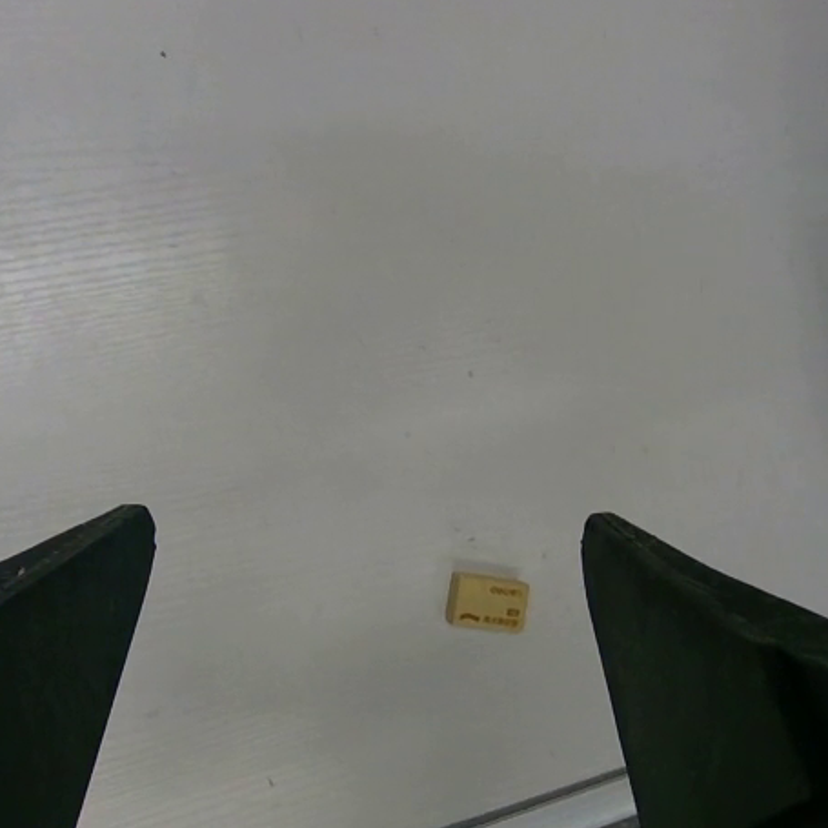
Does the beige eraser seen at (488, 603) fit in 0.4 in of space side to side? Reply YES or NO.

NO.

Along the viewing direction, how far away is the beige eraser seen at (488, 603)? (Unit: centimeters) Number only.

30.4

